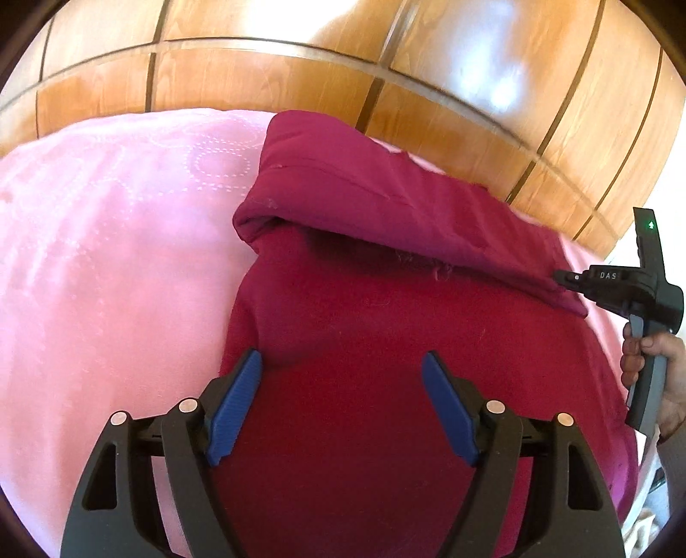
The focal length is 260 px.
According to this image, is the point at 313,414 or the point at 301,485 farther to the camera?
the point at 313,414

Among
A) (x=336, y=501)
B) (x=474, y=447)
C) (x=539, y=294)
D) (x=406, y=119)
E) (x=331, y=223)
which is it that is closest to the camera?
(x=474, y=447)

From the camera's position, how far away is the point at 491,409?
0.07m

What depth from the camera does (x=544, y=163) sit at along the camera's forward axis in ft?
1.47

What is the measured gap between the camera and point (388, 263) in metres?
0.18

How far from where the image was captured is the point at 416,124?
0.41 metres

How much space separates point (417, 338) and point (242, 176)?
19.9cm

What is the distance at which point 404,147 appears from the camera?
441 millimetres

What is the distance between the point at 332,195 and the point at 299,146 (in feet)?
0.16

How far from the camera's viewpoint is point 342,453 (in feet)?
0.33

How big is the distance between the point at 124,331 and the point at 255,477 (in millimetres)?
94

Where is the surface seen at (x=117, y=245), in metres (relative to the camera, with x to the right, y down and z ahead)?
(-0.149, -0.026, 0.125)

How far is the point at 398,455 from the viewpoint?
104 millimetres

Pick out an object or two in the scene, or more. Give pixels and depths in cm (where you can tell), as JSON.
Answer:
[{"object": "wooden panelled wall", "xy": [300, 64], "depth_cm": 31.4}, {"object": "pink blanket", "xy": [107, 258]}, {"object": "dark red garment", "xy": [364, 326], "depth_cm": 14.5}]

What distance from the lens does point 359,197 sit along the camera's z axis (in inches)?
6.10

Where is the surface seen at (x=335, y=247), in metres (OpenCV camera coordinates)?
(-0.005, -0.025, 0.172)

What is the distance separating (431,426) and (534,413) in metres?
0.09

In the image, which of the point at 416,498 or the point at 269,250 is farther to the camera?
the point at 269,250
